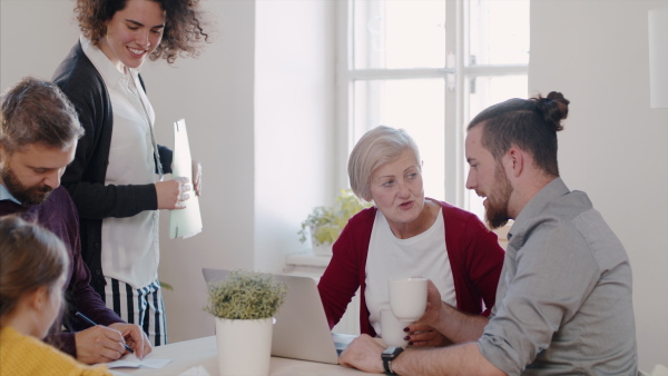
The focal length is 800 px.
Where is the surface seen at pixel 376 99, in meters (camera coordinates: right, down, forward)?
(0.20, -0.42, 3.80)

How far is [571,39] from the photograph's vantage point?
288cm

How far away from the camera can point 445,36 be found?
355cm

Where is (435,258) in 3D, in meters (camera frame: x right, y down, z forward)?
(0.28, 0.20, 2.22)

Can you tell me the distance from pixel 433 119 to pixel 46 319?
8.46 ft

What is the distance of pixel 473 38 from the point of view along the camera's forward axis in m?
3.54

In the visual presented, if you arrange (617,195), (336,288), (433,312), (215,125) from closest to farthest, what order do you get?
1. (433,312)
2. (336,288)
3. (617,195)
4. (215,125)

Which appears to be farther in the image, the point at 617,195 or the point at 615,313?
the point at 617,195

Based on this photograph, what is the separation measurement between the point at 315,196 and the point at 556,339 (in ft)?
7.42

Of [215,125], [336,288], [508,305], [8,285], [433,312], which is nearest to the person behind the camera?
[8,285]

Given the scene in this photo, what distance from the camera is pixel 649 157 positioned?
275 centimetres

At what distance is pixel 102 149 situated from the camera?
88.0 inches

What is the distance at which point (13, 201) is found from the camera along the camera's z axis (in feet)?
6.05

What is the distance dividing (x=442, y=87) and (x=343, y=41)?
54 centimetres

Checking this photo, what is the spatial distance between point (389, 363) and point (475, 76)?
2108mm

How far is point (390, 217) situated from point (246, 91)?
1.33 metres

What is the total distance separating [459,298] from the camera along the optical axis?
2.18 metres

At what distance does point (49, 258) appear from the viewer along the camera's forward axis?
4.15ft

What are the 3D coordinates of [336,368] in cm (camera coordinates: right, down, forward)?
(1, 40, 175)

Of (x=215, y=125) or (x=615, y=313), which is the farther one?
(x=215, y=125)

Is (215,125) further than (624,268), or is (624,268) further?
(215,125)

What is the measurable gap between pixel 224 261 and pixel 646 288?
171 cm

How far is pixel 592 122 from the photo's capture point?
285 cm
